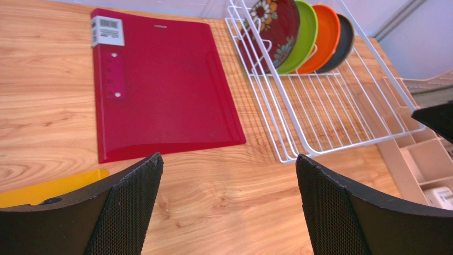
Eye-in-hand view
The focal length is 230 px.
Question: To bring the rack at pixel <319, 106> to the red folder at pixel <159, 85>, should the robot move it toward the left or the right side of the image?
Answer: left

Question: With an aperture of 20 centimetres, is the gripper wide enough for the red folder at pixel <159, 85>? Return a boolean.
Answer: False

